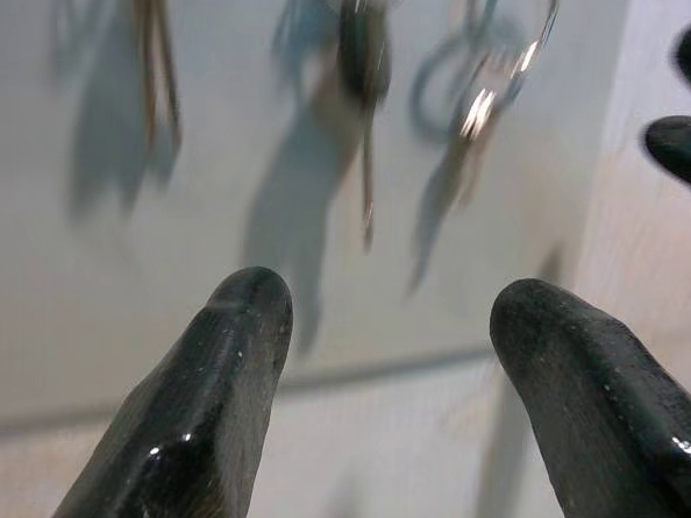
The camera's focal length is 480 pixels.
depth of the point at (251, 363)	7 cm
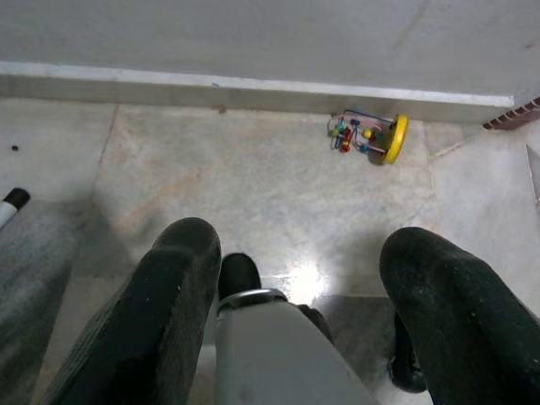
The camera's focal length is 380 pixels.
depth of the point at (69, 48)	53 cm
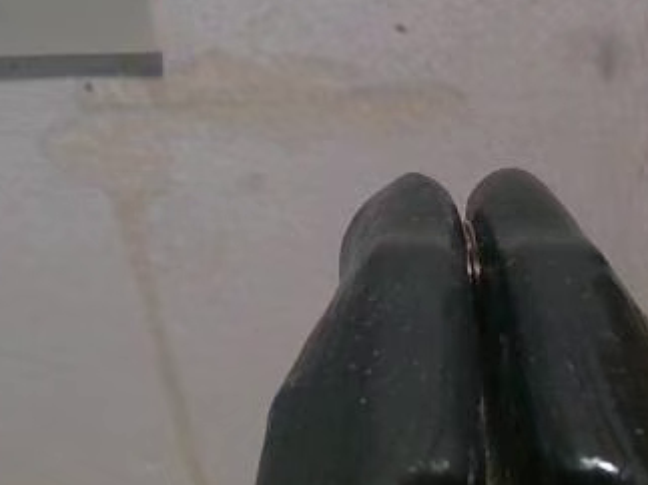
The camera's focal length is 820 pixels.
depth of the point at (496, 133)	33 cm
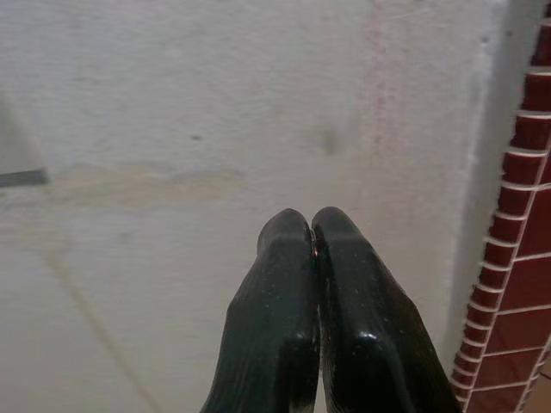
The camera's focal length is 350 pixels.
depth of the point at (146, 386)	39 cm
